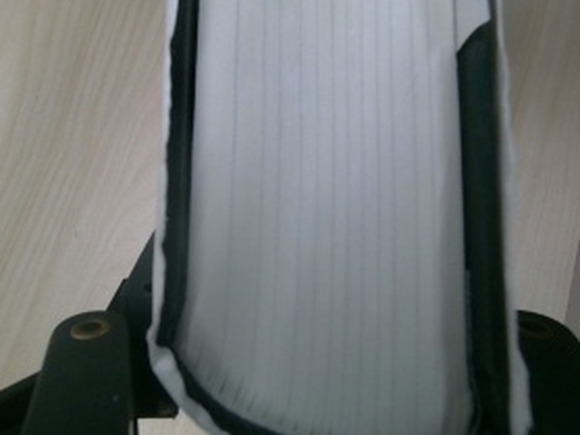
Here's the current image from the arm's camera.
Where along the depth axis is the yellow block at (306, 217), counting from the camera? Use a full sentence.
I can't see the yellow block here.
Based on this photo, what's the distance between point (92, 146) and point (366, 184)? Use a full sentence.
The estimated distance from point (366, 184) to point (92, 146) is 242 mm.
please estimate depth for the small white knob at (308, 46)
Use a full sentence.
I don't see a small white knob.
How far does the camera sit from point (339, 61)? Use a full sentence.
Relative to the camera, point (339, 61) sits at a depth of 69 mm.
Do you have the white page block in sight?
yes
